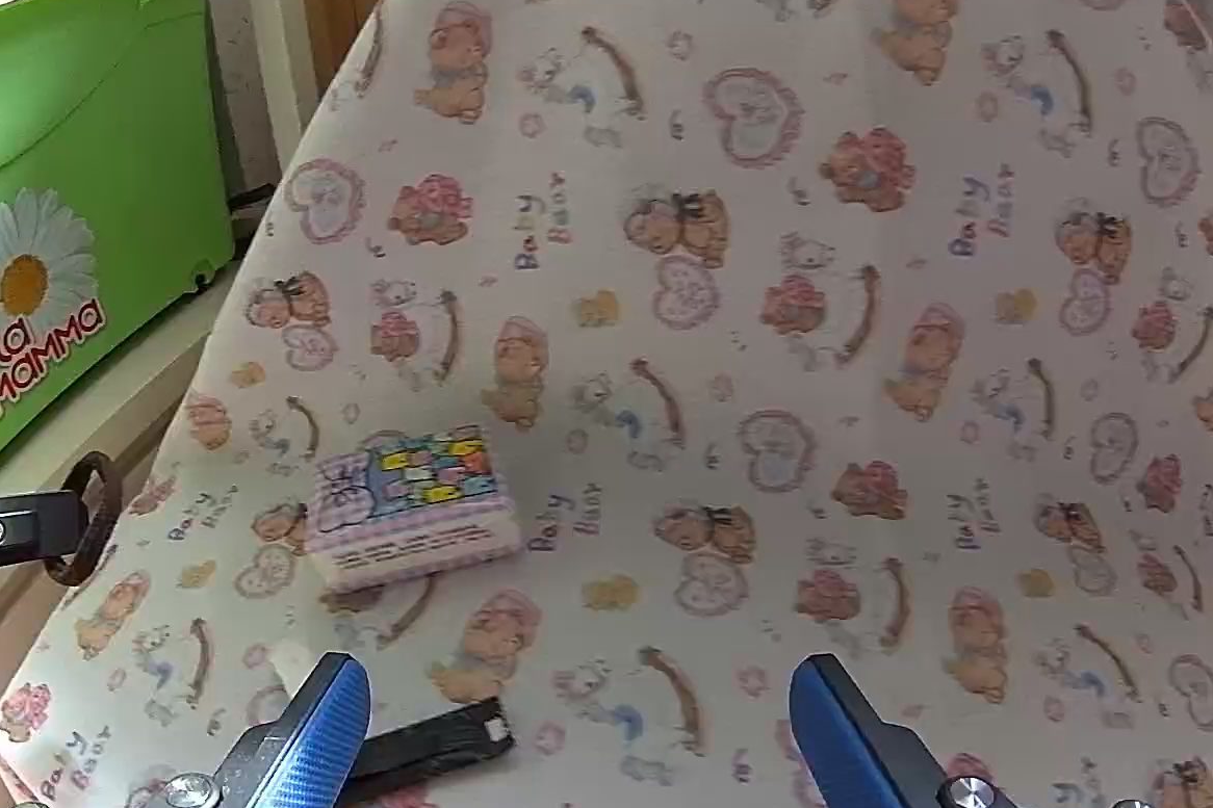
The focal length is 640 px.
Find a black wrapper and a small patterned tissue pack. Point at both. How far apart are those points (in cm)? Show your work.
Black wrapper: pixel (437, 751), depth ≈ 17.1 cm
Small patterned tissue pack: pixel (416, 506), depth ≈ 21.3 cm
Difference across the image ≈ 7.1 cm
Depth difference = 21.3 - 17.1 = 4.2 cm
Straight-line distance = √(difference across the image² + depth difference²) = √(7.1² + 4.2²) = 8.2 cm
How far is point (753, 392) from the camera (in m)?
0.25
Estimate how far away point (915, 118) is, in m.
0.17
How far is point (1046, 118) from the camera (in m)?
0.15
